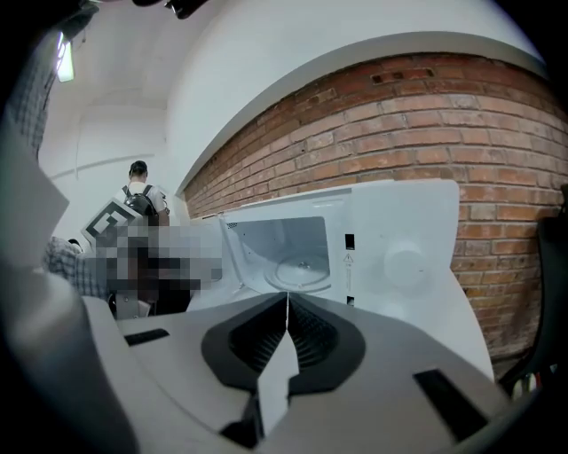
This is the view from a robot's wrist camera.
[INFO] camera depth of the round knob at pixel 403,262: 10.1 cm
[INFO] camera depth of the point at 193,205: 161.5 cm
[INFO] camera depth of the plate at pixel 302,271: 37.7 cm
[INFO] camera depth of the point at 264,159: 64.2 cm
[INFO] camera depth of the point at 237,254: 38.4 cm
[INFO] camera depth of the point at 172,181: 154.0 cm
